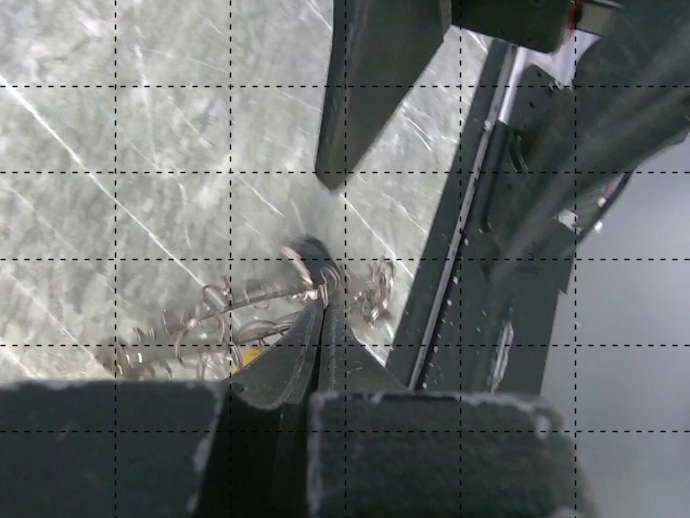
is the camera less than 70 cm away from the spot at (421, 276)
Yes.
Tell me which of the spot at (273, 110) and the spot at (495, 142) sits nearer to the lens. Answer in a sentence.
Comparing the spot at (273, 110) and the spot at (495, 142), the smaller distance from the camera belongs to the spot at (273, 110).
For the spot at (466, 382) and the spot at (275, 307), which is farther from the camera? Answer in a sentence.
Between the spot at (466, 382) and the spot at (275, 307), the object deeper in the scene is the spot at (466, 382).
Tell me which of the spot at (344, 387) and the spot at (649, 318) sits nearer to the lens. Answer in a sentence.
Between the spot at (344, 387) and the spot at (649, 318), the one more in the foreground is the spot at (344, 387).
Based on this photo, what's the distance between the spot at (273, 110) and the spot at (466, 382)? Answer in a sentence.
The spot at (273, 110) and the spot at (466, 382) sit about 27.0 cm from each other.
